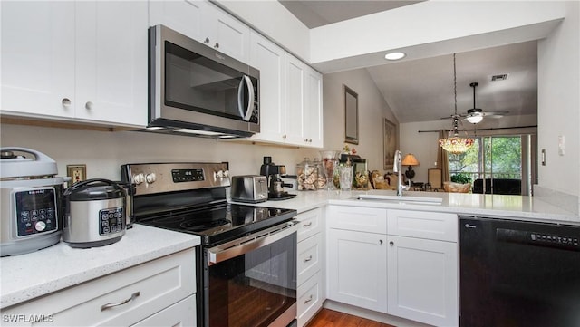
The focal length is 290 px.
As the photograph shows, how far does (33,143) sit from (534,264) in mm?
2446

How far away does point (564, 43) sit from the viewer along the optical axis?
176 centimetres

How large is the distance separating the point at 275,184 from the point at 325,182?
91 cm

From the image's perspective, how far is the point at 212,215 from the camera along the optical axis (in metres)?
1.58

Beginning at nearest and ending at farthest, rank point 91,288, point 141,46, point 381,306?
point 91,288, point 141,46, point 381,306

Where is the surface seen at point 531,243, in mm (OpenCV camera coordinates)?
(1312, 433, 1579)

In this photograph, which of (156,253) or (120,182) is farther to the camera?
(120,182)

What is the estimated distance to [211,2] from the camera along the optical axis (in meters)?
1.59

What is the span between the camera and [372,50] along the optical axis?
226 cm

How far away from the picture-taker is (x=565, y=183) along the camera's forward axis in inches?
69.0

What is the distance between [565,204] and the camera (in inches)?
66.8

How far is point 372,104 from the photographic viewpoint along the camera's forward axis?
5945mm

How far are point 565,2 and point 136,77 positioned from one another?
2.39 meters

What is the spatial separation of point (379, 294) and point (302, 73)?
71.1 inches

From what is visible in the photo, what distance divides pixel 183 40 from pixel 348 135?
3.45 metres

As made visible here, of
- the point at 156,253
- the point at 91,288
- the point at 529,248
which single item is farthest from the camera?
the point at 529,248

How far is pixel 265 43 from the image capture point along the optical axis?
6.61 ft

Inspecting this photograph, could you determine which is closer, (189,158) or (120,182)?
(120,182)

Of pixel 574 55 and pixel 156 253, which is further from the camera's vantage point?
pixel 574 55

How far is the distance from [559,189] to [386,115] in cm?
539

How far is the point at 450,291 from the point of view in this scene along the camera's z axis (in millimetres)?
1797

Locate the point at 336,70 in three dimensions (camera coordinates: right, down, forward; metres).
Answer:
(0.44, -0.87, 2.72)

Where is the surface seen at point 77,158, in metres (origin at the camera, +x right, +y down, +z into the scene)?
(-0.92, -0.02, 1.26)
